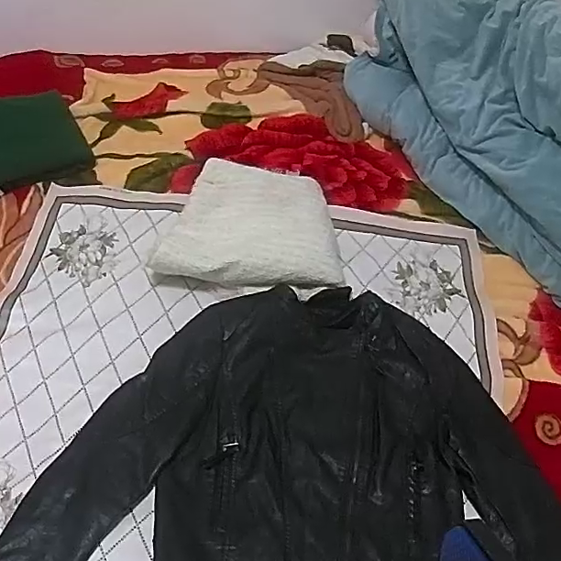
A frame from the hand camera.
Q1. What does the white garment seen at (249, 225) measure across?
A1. About 26.7 cm

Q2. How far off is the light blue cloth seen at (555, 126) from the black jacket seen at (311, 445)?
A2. About 78.3 cm

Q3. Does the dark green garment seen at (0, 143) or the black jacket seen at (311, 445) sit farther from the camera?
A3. The dark green garment

